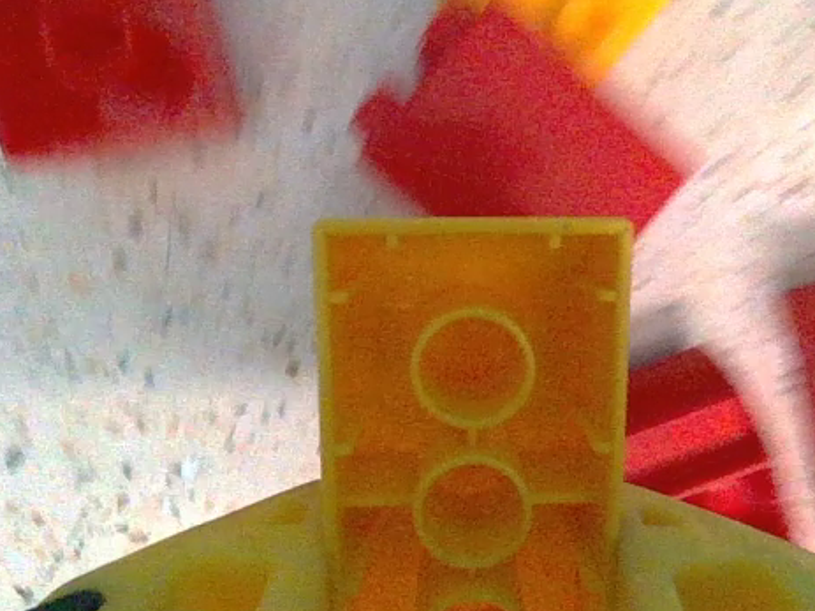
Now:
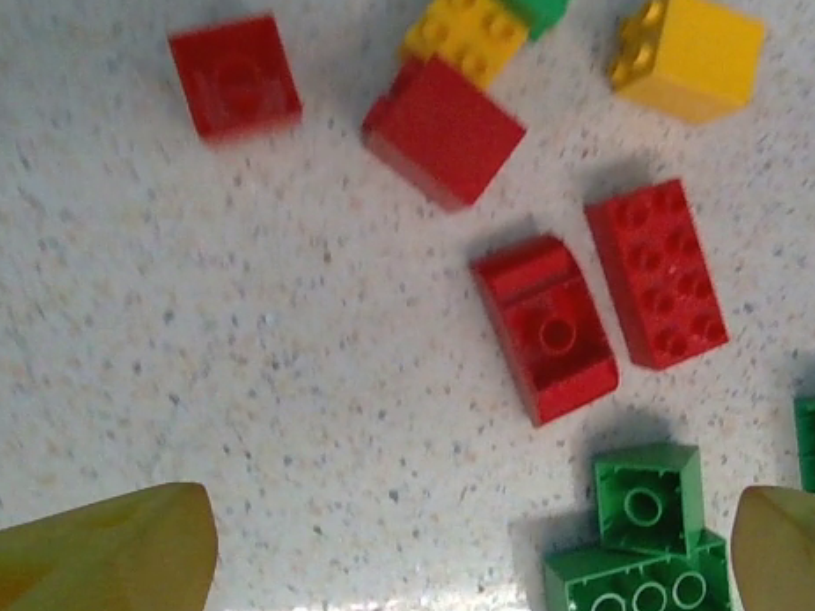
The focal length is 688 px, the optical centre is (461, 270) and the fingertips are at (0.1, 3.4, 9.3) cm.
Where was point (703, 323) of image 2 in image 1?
out of view
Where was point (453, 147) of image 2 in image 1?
[526, 200]
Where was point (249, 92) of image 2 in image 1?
[119, 70]
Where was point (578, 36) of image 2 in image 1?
out of view
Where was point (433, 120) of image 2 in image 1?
[488, 144]
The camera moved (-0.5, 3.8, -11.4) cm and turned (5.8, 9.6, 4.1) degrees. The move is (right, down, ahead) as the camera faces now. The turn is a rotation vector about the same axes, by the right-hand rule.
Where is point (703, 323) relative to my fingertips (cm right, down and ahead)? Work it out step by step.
In image 1: out of view, so can't triangulate
Estimated depth ~ 24.5 cm
Right of the camera = (x - centre x) * depth / focal length = (703 - 461) * 24.5 / 688 = 8.6 cm
Down from the camera = (y - centre y) * depth / focal length = (323 - 270) * 24.5 / 688 = 1.9 cm
Offset = (right, down, depth) - fingertips = (8.6, 1.9, 24.5) - (0.1, 3.4, 9.3) = (8.5, -1.5, 15.2) cm
If I closed now, would that point be between the fingertips? no
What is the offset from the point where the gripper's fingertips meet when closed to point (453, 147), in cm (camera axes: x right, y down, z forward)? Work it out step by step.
In image 1: (526, 200)
Lens distortion: small
Corrected for the turn = (526, 200) rotated by (-5.8, -9.6, -4.1) degrees = (408, 270)
Disparity in y = 270 - 147 = 123 px
Pixels from centre = 270 - 270 = 0 px
Depth = (focal length * move down - pixels from centre * move ahead) / disparity = (688 * 3.8 - 0 * (-11.4)) / 123 = (2614.4 - 0) / 123 = 2614.4 / 123 = 21.3 cm
Right of the camera = (x - centre x) * depth / focal length = (453 - 461) * 21.3 / 688 = -0.2 cm
Down from the camera = (y - centre y) * depth / focal length = (147 - 270) * 21.3 / 688 = -3.8 cm
Offset = (right, down, depth) - fingertips = (-0.2, -3.8, 21.3) - (0.1, 3.4, 9.3) = (-0.3, -7.2, 12.0) cm
If I closed now, would that point be between the fingertips? no
